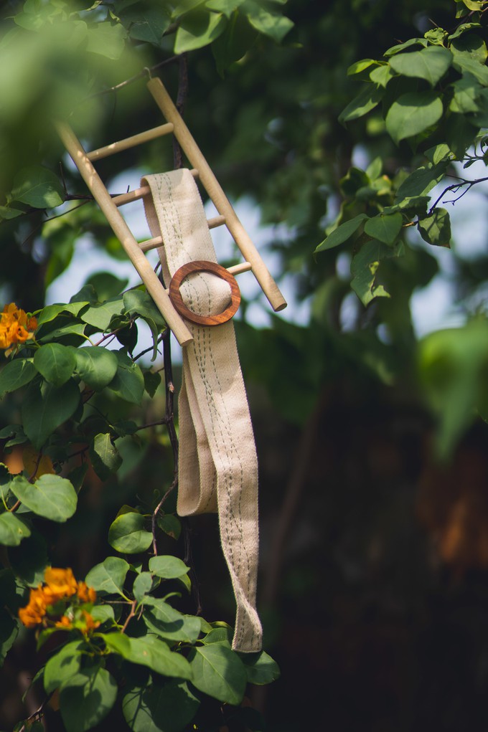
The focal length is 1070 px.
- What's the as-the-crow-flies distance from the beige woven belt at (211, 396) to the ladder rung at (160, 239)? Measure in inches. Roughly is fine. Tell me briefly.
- Close to 7 inches.
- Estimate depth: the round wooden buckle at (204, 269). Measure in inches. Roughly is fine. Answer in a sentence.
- I'd say 40 inches.
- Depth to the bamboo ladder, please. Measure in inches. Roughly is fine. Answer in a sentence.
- Its depth is about 42 inches.
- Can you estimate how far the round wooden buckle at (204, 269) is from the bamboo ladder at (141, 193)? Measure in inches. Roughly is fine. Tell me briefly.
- Looks like 4 inches.
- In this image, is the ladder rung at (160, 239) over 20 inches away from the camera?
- Yes
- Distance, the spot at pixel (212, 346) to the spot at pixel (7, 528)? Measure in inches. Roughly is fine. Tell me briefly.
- Close to 10 inches.
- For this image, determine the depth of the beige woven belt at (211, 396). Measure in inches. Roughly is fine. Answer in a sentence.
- The depth is 40 inches.
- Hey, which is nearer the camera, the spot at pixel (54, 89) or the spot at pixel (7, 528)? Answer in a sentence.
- Pretty sure it's the spot at pixel (54, 89).
